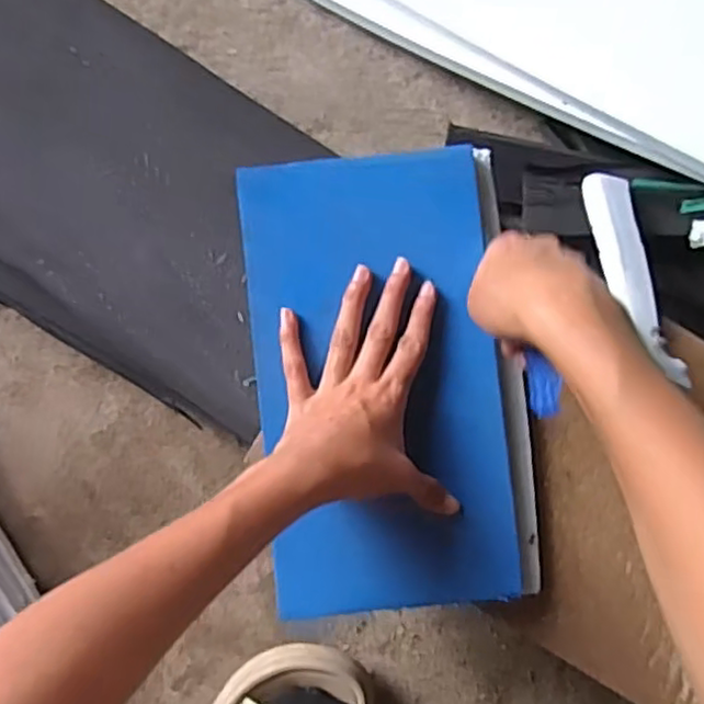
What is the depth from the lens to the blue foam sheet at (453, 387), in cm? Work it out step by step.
Opposite edges: (368, 158), (412, 610)
Real span across the line of sight ≈ 28.5 cm
Span in the image = √((412 - 368)² + (610 - 158)²) = 454 px
Focal length ≈ 730 px
Distance from the camera = focal length × real span / span in the image = 730 × 28.5 / 454 = 45.8 cm
